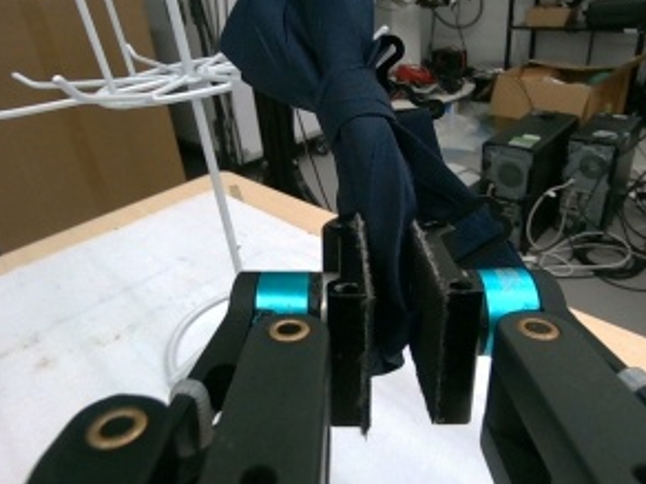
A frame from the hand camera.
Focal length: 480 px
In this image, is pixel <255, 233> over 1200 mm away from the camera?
No
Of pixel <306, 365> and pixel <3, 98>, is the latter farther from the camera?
Yes
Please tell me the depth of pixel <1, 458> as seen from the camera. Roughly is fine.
306 mm
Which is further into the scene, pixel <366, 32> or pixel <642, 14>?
Pixel <642, 14>
